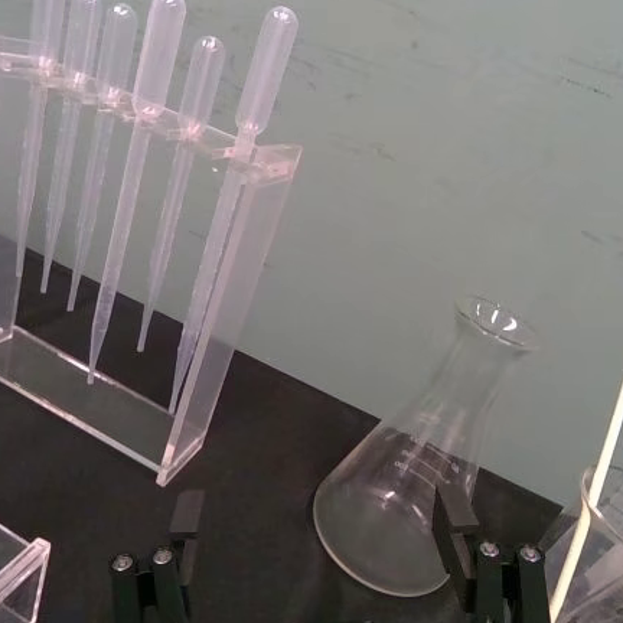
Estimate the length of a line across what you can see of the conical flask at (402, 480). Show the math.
True size ≈ 15.4 cm
Edge pixels: (363, 581), (473, 297)
Size in pixels = sqrt((473 - 363)^2 + (581 - 297)^2) = 305 px
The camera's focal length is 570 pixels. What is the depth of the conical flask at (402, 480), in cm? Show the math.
Depth = focal length * true size / size in pixels = 570 * 15.4 / 305 = 28.8 cm
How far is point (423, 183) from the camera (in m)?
0.62
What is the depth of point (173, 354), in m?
0.42
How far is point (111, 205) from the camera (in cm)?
64.1
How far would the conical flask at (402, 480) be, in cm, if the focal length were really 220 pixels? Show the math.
Depth = focal length * true size / size in pixels = 220 * 15.4 / 305 = 11.1 cm
